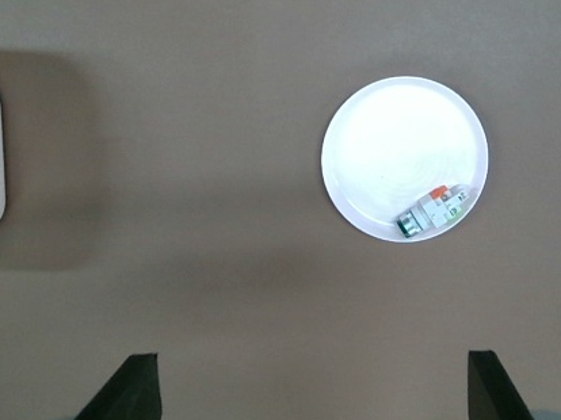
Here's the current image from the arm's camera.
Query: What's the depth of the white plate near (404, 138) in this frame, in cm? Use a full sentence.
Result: The distance between the lens and the white plate is 59.0 cm.
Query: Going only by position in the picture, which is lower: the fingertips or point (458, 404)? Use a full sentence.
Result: Point (458, 404) is lower in the picture.
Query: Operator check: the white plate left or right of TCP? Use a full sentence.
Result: The white plate lies to the gripper's right.
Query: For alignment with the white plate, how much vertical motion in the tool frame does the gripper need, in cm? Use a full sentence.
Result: The tool-frame vertical offset from the gripper line to the white plate comes out to 4.6 cm up.
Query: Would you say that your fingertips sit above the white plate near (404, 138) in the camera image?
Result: No.
